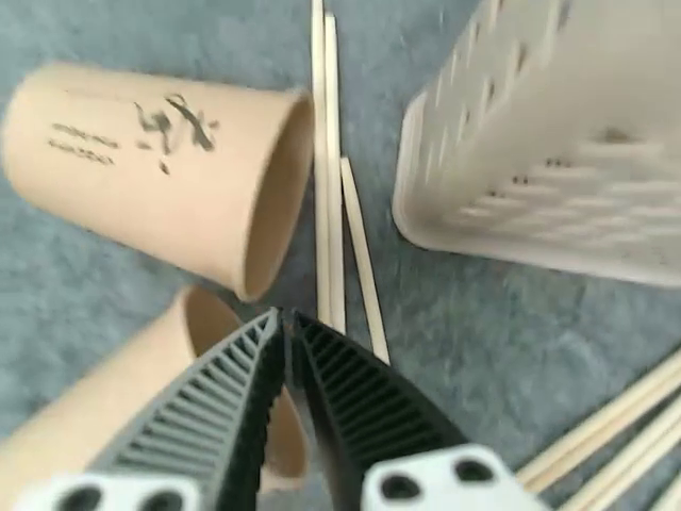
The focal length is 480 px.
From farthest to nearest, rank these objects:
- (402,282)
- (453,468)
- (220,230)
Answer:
1. (402,282)
2. (220,230)
3. (453,468)

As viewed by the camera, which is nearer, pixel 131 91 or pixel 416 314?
pixel 131 91

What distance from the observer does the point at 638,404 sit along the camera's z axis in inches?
7.37

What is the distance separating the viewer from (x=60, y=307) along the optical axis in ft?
0.595

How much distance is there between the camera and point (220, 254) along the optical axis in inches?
4.99

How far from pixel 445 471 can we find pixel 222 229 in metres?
0.078

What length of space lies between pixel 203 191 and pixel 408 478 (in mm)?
83

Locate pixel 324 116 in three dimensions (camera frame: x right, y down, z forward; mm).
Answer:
(-3, -50, 175)

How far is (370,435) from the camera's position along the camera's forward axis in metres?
0.088

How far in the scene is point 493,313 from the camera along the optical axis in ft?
0.605

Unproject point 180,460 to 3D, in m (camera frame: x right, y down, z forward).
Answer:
(-0.026, 0.035, 0.082)

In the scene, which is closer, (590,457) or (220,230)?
(220,230)

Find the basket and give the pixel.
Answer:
[564,139]

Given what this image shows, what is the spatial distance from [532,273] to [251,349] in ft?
0.392

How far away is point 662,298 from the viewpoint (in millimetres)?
188

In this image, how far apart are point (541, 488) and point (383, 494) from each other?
0.471 feet

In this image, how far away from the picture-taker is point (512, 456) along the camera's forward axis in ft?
0.615

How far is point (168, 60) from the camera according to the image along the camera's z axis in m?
0.180
